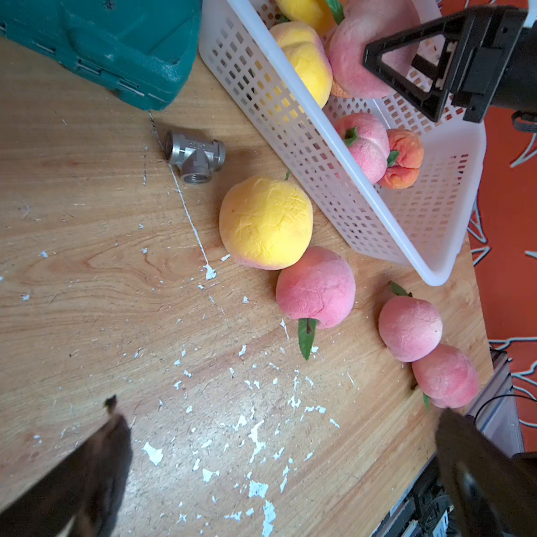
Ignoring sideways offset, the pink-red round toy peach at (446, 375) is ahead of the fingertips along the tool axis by 22.2 cm.
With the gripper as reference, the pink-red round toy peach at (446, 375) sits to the right.
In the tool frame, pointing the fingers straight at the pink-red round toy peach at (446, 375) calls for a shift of 22.4 cm to the right and 21.3 cm down.
